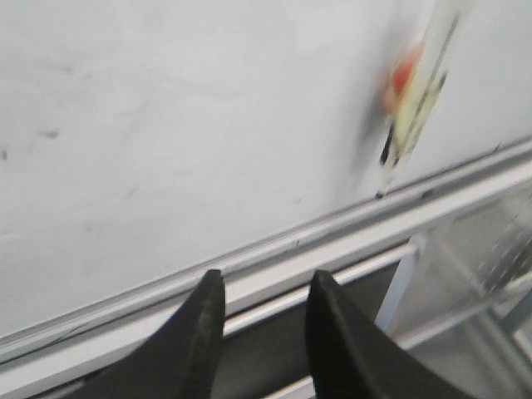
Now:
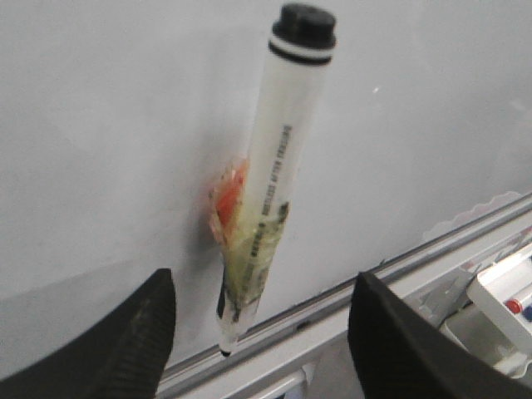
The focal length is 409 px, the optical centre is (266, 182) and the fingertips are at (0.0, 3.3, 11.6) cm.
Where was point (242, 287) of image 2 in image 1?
[404, 138]
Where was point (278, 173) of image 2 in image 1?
[445, 53]
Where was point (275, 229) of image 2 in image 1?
[433, 97]
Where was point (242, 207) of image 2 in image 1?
[415, 76]
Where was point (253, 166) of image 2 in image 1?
[428, 45]
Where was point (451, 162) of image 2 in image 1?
out of view
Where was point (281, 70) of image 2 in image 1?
out of view
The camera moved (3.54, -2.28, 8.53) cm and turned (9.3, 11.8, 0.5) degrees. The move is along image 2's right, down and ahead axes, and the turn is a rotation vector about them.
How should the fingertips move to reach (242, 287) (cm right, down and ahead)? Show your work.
In image 1: (404, 138)
Lens distortion: small
With the camera's turn undone = (404, 138) rotated by (-9.3, -11.8, -0.5) degrees = (314, 205)
Parallax in y = 205 - 287 = -82 px
Pixels from centre = 205 - 182 = 23 px
Depth = (focal length × move down - pixels from centre × move ahead) / parallax = (409 × (-2.28) - 23 × 8.53) / (-82) = (-932.52 - 196.19) / (-82) = -1128.71 / (-82) = 13.8 cm
Right of the camera = (x - centre x) × depth / focal length = (242 - 266) × 13.8 / 409 = -0.8 cm
Down from the camera = (y - centre y) × depth / focal length = (287 - 182) × 13.8 / 409 = 3.5 cm
Offset = (right, down, depth) - fingertips = (-0.8, 3.5, 13.8) - (0.0, 3.3, 11.6) = (-0.8, 0.2, 2.2) cm
Between the fingers? no
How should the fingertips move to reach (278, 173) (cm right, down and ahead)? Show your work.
In image 1: (445, 53)
Lens distortion: small
With the camera's turn undone = (445, 53) rotated by (-9.3, -11.8, -0.5) degrees = (346, 128)
Parallax in x = 346 - 278 = 68 px
Pixels from centre = 346 - 266 = 80 px
Depth = (focal length × move right - pixels from centre × move ahead) / parallax = (409 × 3.54 - 80 × 8.53) / 68 = (1447.86 - 682.4) / 68 = 765.46 / 68 = 11.3 cm
Right of the camera = (x - centre x) × depth / focal length = (278 - 266) × 11.3 / 409 = 0.3 cm
Down from the camera = (y - centre y) × depth / focal length = (173 - 182) × 11.3 / 409 = -0.2 cm
Offset = (right, down, depth) - fingertips = (0.3, -0.2, 11.3) - (0.0, 3.3, 11.6) = (0.3, -3.5, -0.3) cm
Between the fingers? no
